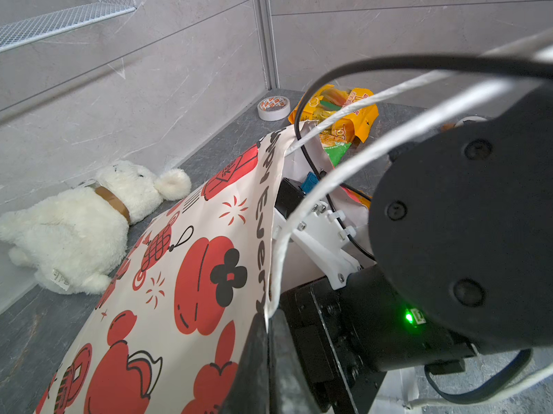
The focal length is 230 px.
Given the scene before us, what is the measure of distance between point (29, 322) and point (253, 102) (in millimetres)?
693

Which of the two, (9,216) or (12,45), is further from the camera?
(9,216)

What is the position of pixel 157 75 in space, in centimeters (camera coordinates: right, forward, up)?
(-25.8, 48.0, 26.6)

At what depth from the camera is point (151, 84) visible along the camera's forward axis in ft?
1.559

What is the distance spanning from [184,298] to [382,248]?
4.81 inches

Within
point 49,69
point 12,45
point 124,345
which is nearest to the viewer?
point 124,345

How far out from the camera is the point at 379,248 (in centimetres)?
8.2

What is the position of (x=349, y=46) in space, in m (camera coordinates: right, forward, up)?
(0.198, 0.618, 0.411)

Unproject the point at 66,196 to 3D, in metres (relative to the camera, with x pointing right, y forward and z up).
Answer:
(-0.330, 0.351, 0.016)

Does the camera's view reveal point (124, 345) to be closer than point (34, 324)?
Yes

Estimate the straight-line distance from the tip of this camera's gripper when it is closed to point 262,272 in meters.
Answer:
0.022

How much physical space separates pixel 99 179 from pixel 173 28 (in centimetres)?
33.8

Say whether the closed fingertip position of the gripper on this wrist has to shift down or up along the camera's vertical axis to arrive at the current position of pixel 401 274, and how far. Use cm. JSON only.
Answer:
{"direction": "up", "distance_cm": 2.7}

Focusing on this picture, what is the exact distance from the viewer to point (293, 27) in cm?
65.6

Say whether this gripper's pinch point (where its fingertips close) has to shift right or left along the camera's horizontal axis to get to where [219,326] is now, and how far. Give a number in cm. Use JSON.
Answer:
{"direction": "left", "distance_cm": 2.6}

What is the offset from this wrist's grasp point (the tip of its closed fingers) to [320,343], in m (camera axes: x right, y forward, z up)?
(0.028, 0.039, -0.025)

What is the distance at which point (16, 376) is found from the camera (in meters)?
0.305

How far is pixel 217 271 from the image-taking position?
0.459 ft

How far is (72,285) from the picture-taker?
0.322 meters

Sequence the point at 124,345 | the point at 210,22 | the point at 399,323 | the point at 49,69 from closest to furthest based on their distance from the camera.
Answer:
the point at 399,323 < the point at 124,345 < the point at 49,69 < the point at 210,22

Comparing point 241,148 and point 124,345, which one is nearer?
point 124,345

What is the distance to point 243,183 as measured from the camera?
169 millimetres

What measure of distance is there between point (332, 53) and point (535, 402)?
0.724 metres

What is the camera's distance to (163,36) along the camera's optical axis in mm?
465

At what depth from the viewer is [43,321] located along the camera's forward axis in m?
0.347

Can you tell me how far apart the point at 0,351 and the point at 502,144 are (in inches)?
22.33

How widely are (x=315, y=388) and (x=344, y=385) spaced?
0.075ft
